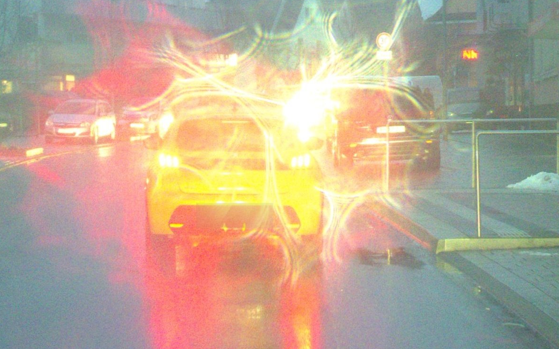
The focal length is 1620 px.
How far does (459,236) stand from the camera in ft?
51.7

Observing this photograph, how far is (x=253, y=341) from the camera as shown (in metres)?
14.7

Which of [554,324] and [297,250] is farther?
[297,250]

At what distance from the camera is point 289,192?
582 inches

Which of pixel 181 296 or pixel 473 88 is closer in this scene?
pixel 181 296

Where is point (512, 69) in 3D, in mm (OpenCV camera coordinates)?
(9780, -4368, 67606)

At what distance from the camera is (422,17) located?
190 feet

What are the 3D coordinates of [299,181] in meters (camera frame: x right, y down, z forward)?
(0.18, 0.07, 14.81)

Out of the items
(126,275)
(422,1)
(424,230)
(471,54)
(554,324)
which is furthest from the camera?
(471,54)

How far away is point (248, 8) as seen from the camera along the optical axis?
7159cm

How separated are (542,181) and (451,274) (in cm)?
825

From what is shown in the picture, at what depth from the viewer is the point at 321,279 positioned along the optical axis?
14.8 m

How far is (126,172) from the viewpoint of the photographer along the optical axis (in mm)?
14794

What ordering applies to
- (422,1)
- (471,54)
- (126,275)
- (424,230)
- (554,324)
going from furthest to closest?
1. (471,54)
2. (422,1)
3. (424,230)
4. (126,275)
5. (554,324)

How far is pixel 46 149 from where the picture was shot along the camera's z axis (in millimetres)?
43944

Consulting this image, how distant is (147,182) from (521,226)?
4.21m

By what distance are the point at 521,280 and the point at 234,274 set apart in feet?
9.07

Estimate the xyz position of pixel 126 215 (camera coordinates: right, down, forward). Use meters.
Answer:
(-1.39, 0.37, 14.65)

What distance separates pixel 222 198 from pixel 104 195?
1079 millimetres

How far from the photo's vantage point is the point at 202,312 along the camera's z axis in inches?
580

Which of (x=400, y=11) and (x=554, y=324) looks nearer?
(x=554, y=324)

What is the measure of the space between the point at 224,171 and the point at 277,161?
0.50m

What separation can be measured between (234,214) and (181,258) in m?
0.63
